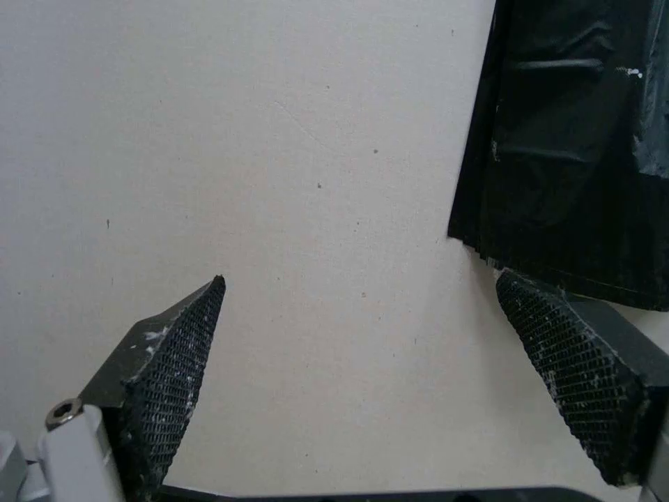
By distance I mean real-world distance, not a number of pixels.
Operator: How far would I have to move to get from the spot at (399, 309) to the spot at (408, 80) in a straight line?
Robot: About 8.2 in apart.
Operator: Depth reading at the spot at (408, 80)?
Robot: Close to 15.0 in.
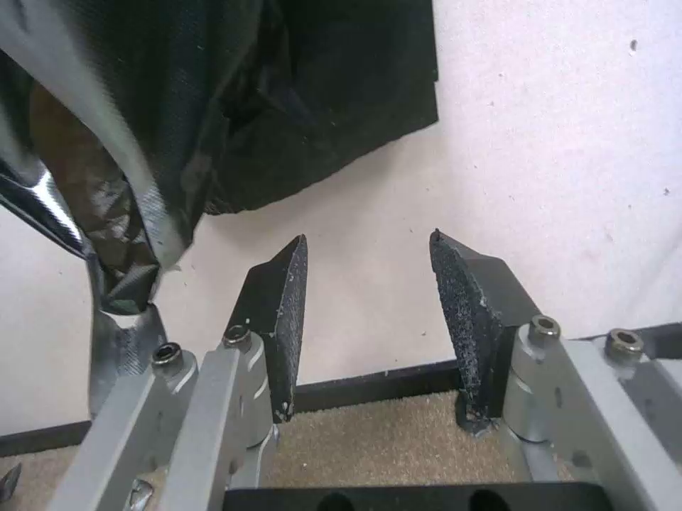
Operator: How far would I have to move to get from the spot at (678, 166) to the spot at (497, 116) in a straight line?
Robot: About 7.8 in apart.
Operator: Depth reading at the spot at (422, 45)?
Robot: Close to 10.6 in.
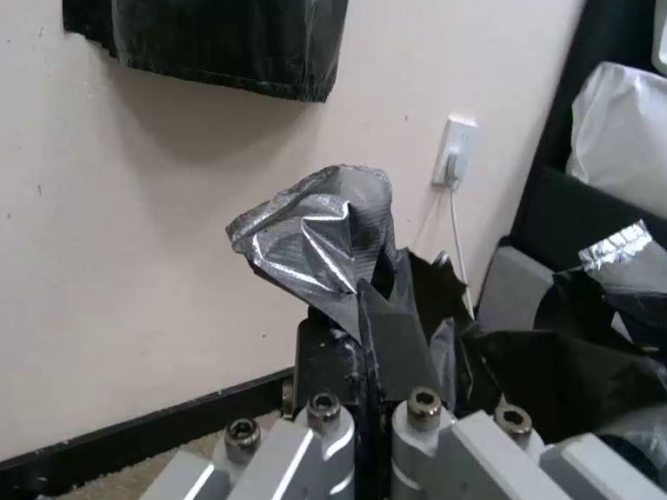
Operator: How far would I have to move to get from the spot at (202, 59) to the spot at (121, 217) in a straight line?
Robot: About 6.5 in apart.
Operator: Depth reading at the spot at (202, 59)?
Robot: Close to 14.4 in.
